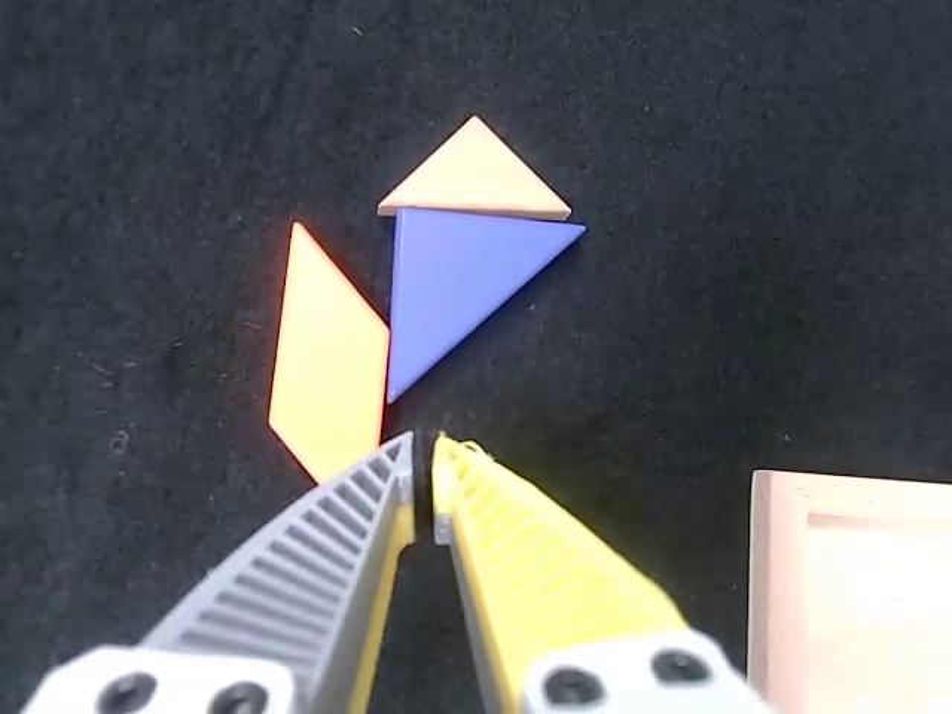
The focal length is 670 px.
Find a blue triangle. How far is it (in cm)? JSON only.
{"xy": [454, 283], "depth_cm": 16.4}
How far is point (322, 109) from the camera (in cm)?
17.2
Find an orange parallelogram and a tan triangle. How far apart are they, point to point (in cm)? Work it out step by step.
Orange parallelogram: at (330, 359), depth ≈ 15.8 cm
Tan triangle: at (476, 176), depth ≈ 16.9 cm
Gap across the image ≈ 5.7 cm
Depth gap = 16.9 - 15.8 = 1.1 cm
Total distance = √(gap across the image² + depth gap²) = √(5.7² + 1.1²) = 5.8 cm
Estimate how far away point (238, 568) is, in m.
0.094
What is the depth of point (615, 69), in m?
0.186
